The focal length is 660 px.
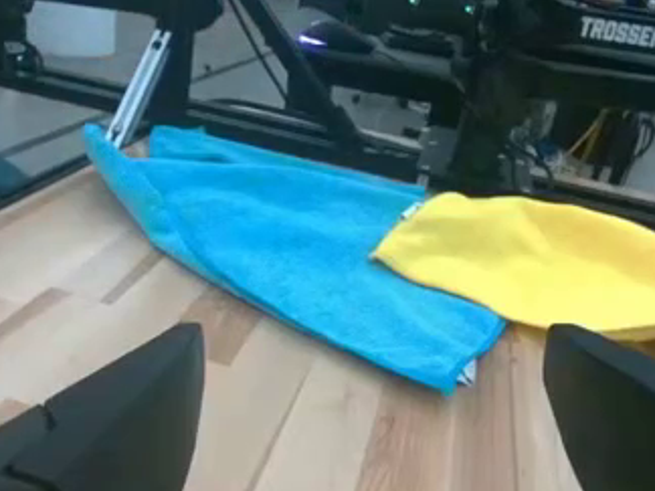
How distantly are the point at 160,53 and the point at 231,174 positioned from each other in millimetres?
236

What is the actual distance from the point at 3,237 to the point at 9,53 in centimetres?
43.7

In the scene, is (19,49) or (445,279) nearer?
(445,279)

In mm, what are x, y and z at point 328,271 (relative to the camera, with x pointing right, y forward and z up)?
(1, 489, -19)

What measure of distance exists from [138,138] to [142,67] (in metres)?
0.080

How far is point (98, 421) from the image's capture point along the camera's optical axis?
0.069 metres

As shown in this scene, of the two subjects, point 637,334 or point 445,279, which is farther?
point 445,279

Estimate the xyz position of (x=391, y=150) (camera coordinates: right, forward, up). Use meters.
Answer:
(0.071, 0.742, 0.107)

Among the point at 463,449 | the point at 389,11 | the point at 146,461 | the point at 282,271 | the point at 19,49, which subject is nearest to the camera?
the point at 146,461

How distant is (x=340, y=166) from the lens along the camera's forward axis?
74.2 cm

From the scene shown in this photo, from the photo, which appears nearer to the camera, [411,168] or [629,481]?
[629,481]

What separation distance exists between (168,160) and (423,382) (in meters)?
0.317

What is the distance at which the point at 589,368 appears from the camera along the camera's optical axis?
93 mm

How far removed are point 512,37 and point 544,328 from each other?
30.7 centimetres

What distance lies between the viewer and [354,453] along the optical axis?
1.103 ft

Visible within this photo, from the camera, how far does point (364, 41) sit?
1.088 meters

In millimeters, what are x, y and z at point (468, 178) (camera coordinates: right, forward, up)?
(151, 710, 72)

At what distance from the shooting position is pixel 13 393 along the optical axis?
0.330m

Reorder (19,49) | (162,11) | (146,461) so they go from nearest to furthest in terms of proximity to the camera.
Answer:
(146,461), (162,11), (19,49)

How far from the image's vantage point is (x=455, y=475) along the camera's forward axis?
0.334 metres

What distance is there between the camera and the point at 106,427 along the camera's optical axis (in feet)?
0.225

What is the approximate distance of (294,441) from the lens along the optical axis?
336 millimetres

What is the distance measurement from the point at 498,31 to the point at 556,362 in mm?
603
